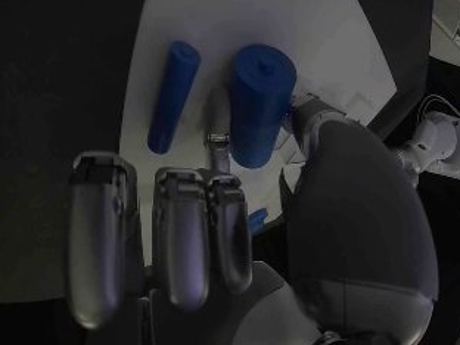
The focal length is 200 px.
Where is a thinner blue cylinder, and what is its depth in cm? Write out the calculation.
Position in the image: (173, 98)
Edges: (159, 154), (187, 43)
Span in the image = sqrt((187 - 159)^2 + (154 - 43)^2) = 114 px
True span ≈ 4.8 cm
Distance from the camera = focal length * true span / span in the image = 200 * 4.8 / 114 = 8.4 cm
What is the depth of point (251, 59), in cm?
9.8
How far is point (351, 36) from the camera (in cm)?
13.4
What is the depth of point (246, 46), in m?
0.100
